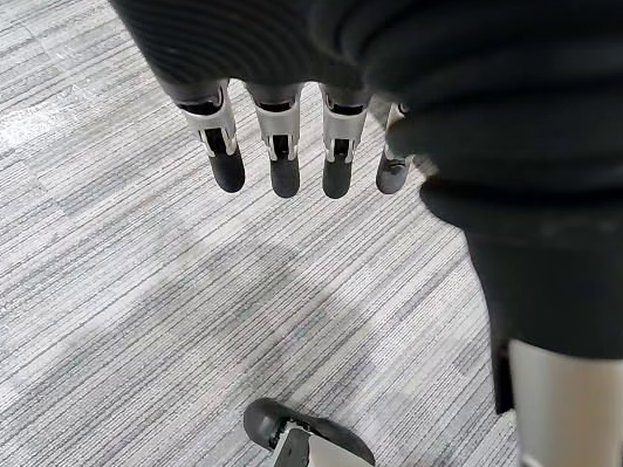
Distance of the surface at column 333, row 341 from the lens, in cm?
The camera is 53 centimeters from the surface at column 333, row 341.

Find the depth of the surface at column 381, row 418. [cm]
Depth: 50 centimeters.

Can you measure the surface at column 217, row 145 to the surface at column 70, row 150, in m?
About 0.53 meters apart.

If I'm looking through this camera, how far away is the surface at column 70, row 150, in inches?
Around 22 inches.

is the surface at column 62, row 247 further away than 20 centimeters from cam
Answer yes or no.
Yes.

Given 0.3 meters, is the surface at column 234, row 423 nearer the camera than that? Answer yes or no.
No.

